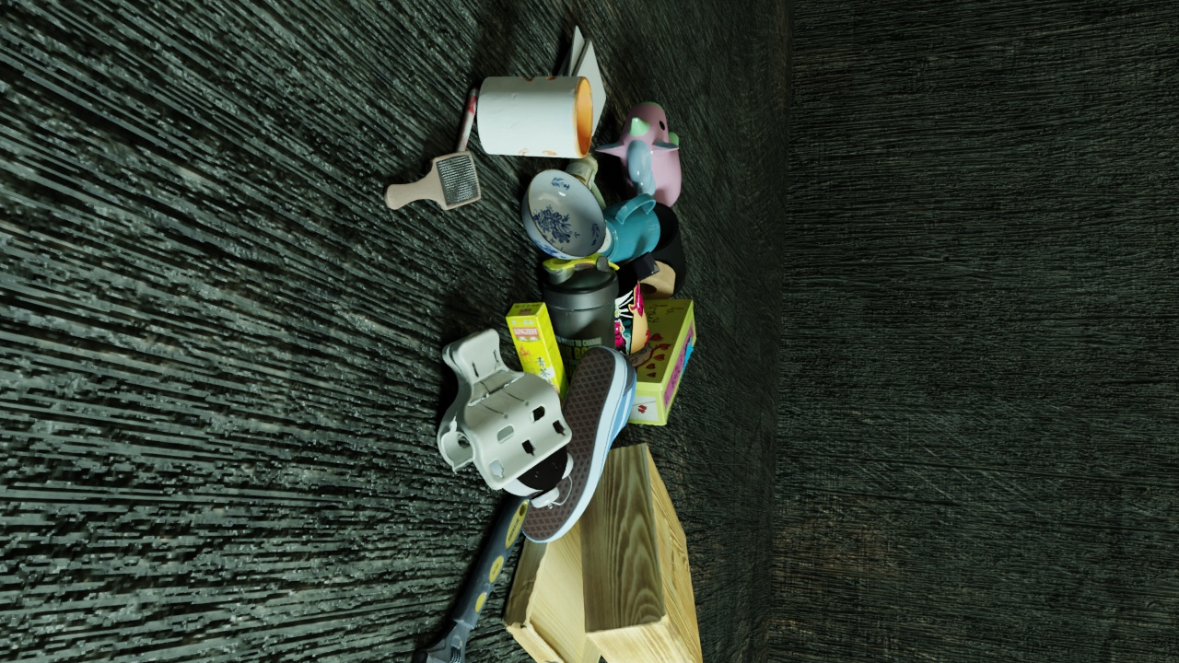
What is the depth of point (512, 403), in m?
0.795
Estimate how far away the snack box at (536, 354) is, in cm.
99.4
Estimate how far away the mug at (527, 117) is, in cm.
88.5
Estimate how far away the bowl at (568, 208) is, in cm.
100.2
